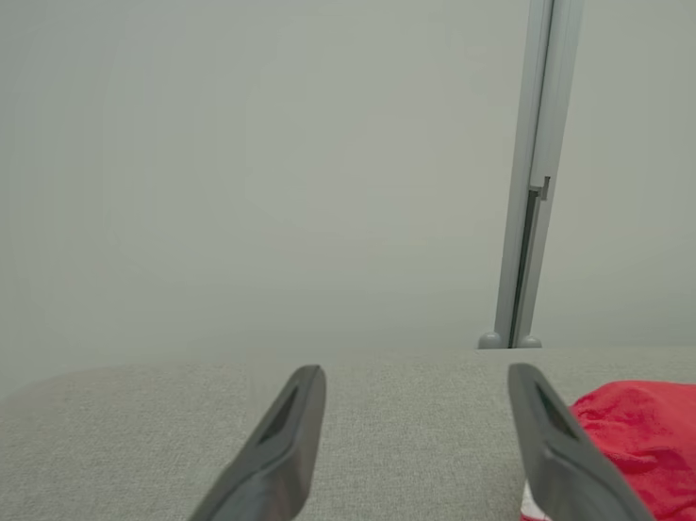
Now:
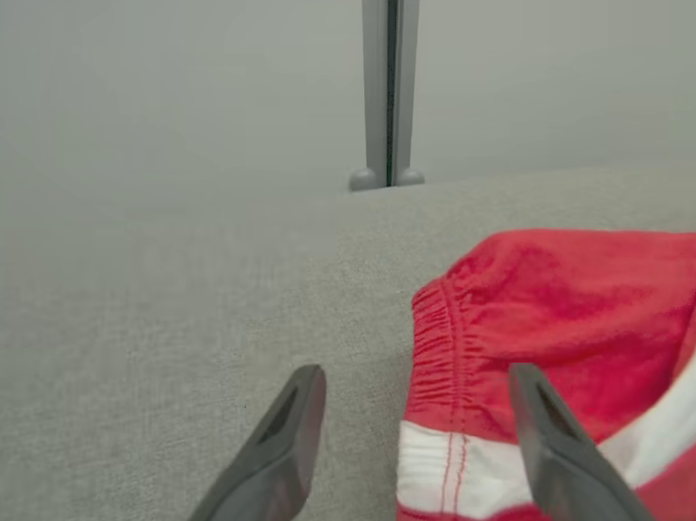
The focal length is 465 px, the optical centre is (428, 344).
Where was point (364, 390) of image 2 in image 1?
[508, 475]
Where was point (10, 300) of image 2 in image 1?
[277, 391]
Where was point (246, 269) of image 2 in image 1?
[425, 391]
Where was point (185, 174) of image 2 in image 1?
[358, 324]
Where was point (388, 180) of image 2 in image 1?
[510, 343]
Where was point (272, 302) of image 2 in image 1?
[444, 414]
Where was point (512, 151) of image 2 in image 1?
[619, 328]
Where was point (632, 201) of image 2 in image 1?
out of view
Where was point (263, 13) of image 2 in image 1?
[437, 223]
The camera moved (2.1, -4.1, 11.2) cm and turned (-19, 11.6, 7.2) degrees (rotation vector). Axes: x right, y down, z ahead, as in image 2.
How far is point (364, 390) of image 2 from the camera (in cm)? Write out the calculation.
Match in image 1: (508, 475)
Lens distortion: small
Corrected for the turn = (508, 475) rotated by (19, -11.6, -7.2) degrees = (417, 312)
Shift in y = 312 - 390 = -78 px
Pixels from centre = 312 - 344 = -32 px
Depth = (focal length * move down - pixels from centre * move ahead) / shift = (465 * (-4.1) - (-32) * 11.2) / (-78) = (-1906.5 - (-358.4)) / (-78) = -1548.1 / (-78) = 19.8 cm
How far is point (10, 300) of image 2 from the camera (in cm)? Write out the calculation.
Match in image 1: (277, 391)
Lens distortion: too large to triangulate
Depth: about 24.7 cm
